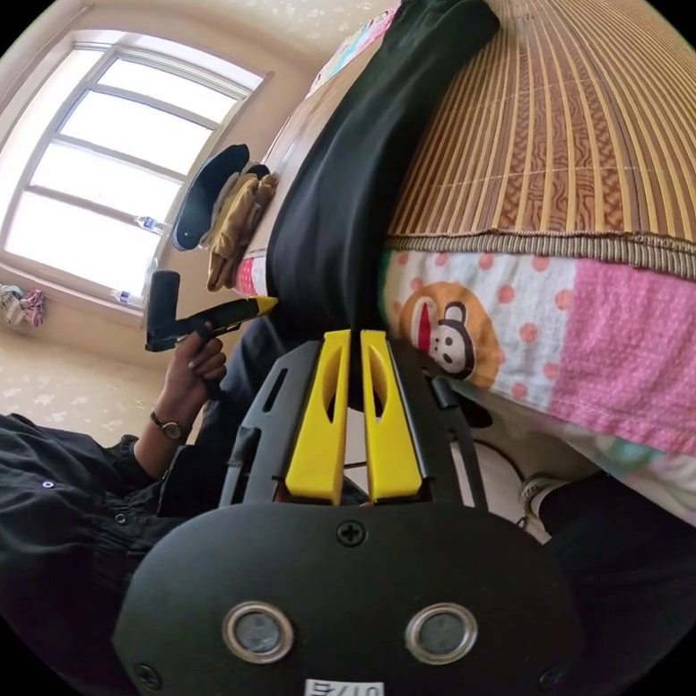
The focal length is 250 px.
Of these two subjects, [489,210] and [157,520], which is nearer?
[489,210]

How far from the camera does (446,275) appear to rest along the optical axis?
13.9 centimetres

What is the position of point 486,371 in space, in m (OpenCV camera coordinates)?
(0.078, 0.014, 0.129)

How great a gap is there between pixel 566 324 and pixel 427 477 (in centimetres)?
9.0

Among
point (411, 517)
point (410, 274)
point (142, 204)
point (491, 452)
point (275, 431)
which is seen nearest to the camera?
point (411, 517)

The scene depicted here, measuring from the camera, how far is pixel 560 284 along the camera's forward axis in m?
0.085

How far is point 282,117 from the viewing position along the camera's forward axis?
125.4 cm

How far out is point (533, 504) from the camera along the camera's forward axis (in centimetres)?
40.7

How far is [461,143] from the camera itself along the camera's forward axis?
0.468 feet

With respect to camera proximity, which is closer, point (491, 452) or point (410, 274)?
point (410, 274)

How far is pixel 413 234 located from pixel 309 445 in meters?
0.148

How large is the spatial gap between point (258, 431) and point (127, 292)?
184.1 cm

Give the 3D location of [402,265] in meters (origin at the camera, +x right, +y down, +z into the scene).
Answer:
(0.037, -0.056, 0.165)

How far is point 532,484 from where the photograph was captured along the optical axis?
0.459 m

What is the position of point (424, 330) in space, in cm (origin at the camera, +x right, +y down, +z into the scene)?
(5.0, -1.1, 15.8)

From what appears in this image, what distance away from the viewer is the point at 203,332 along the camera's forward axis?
284 millimetres

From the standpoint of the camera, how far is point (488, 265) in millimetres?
116

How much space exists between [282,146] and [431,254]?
36.10 inches

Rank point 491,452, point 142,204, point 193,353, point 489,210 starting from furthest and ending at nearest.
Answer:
1. point 142,204
2. point 491,452
3. point 193,353
4. point 489,210

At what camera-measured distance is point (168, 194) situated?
4.082 ft

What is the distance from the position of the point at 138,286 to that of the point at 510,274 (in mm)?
1925

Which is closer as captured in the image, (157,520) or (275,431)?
(275,431)
